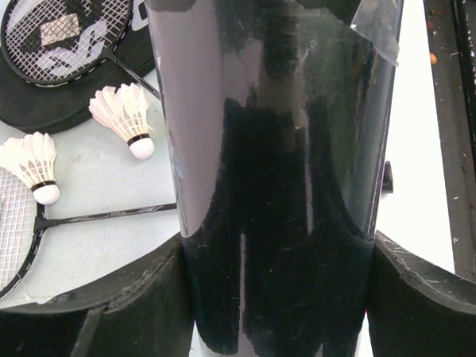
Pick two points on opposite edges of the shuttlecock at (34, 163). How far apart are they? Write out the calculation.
Real size: about 5.8 cm
Edge pixels: (20, 179), (54, 142)
Apparent size = sqrt((54 - 20)^2 + (179 - 142)^2) = 50 px
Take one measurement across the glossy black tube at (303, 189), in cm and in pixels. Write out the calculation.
Real size: about 5.7 cm
Edge pixels: (176, 189), (379, 189)
Apparent size = 379 - 176 = 203 px
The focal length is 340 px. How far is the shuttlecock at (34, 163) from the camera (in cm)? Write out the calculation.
Distance = focal length * real size / apparent size = 340 * 5.8 / 50 = 39.4 cm
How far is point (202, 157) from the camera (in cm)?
8.2
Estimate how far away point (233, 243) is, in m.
0.089
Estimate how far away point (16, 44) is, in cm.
49.0
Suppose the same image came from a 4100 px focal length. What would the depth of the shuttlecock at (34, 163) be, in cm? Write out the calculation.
Distance = focal length * real size / apparent size = 4100 * 5.8 / 50 = 475.6 cm
